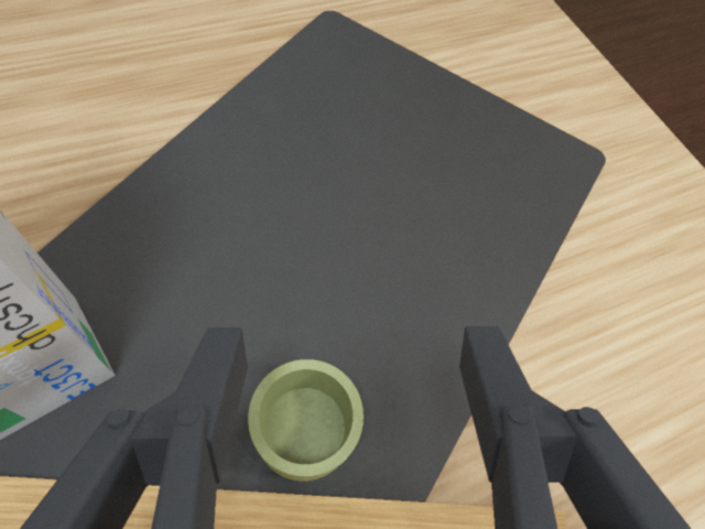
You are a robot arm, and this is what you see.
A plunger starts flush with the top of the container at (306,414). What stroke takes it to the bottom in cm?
2.5 cm

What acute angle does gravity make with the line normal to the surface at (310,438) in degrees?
0 deg

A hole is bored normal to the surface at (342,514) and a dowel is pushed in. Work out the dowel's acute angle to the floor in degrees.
90 deg

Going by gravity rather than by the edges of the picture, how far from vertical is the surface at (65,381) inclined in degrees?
0 deg

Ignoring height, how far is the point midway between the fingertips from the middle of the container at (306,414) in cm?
1.1 cm

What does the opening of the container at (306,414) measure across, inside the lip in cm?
3.8 cm

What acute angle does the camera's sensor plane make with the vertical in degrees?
61 deg

